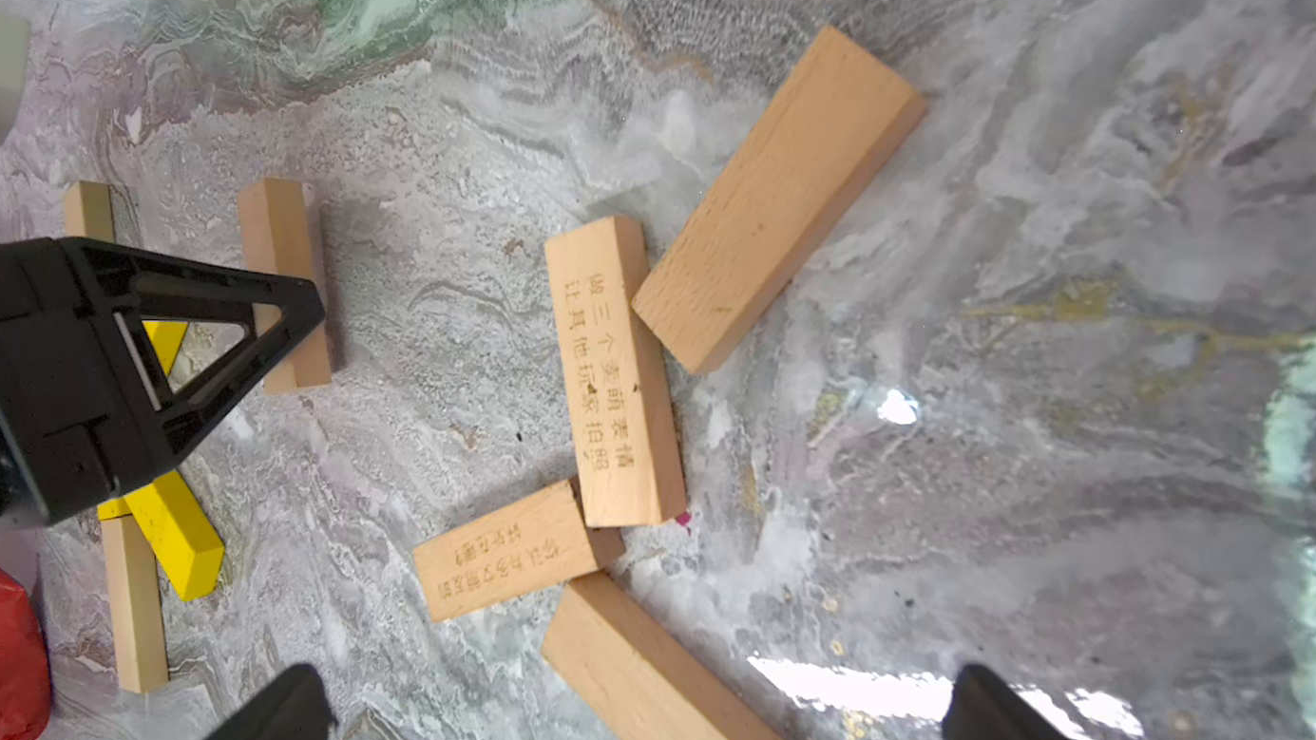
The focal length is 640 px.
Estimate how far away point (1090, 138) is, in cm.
12.2
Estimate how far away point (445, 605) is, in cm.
20.8
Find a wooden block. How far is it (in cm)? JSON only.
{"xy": [847, 110], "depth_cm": 13.2}
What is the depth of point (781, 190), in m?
0.141
